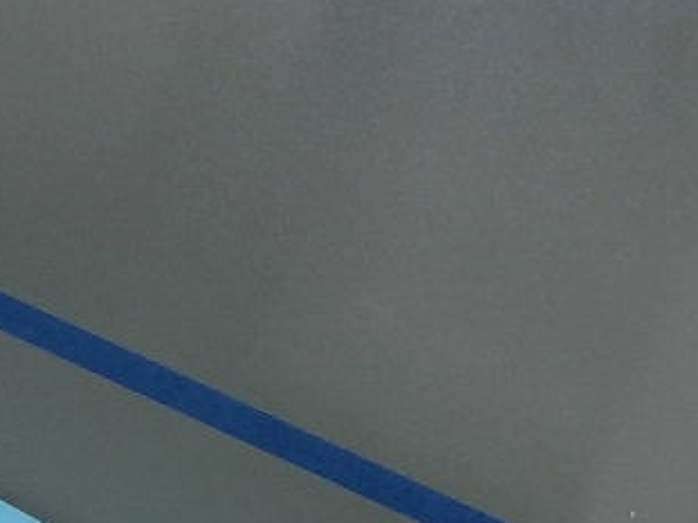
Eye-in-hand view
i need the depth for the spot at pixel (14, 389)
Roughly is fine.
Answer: 0.29 metres
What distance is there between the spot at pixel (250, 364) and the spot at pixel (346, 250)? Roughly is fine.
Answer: 0.04 metres
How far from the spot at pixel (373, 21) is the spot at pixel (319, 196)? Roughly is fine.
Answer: 0.05 metres
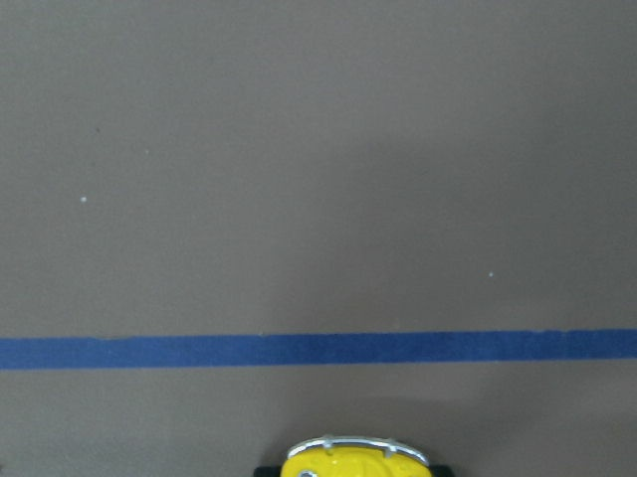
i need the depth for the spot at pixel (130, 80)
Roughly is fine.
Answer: 0.14 metres
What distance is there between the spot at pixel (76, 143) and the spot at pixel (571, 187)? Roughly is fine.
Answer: 0.16 metres
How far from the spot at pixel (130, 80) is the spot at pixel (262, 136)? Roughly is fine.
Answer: 0.04 metres
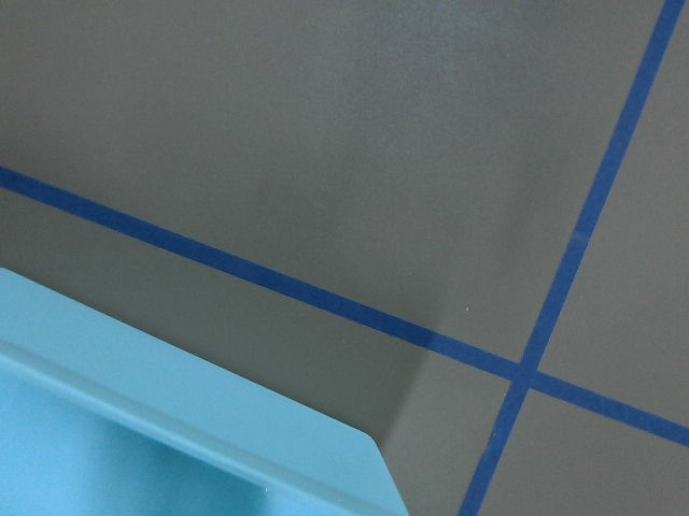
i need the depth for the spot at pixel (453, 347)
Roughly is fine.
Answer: 0.26 metres
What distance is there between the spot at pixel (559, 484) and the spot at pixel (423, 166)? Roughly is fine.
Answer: 0.18 metres
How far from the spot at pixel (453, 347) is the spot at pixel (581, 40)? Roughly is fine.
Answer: 0.17 metres
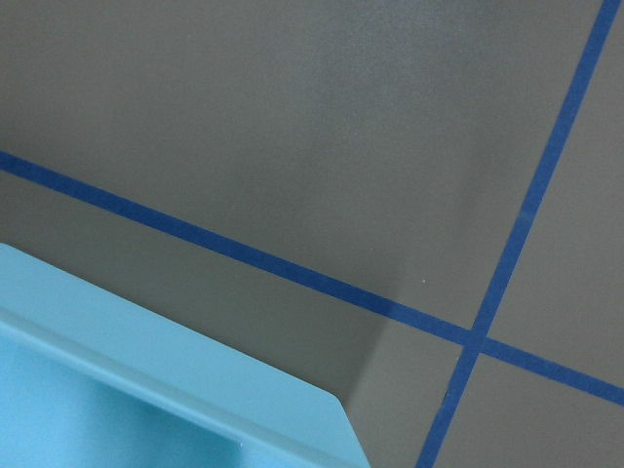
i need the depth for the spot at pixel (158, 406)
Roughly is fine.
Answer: 0.15 metres
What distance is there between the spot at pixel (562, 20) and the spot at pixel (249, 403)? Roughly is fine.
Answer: 0.26 metres
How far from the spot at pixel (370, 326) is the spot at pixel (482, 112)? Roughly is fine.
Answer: 0.14 metres
